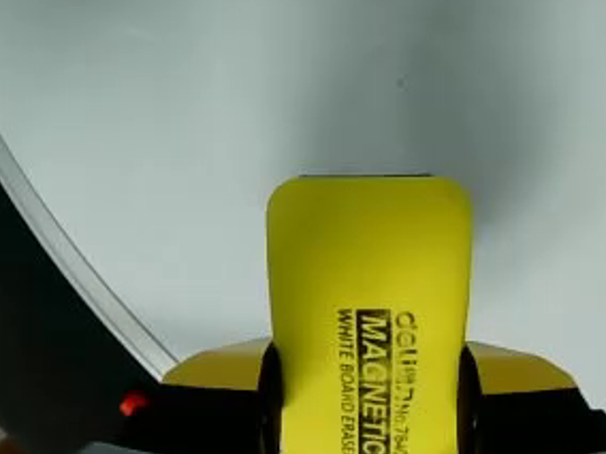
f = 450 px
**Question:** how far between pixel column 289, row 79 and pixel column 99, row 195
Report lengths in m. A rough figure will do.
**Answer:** 0.10m

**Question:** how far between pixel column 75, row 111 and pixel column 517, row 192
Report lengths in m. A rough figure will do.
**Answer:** 0.20m

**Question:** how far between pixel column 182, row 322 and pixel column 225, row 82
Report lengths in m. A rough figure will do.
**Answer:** 0.11m

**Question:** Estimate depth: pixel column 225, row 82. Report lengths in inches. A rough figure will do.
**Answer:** 7in

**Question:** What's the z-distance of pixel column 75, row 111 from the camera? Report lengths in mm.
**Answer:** 195mm

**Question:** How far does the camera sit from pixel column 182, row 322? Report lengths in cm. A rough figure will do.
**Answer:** 20cm

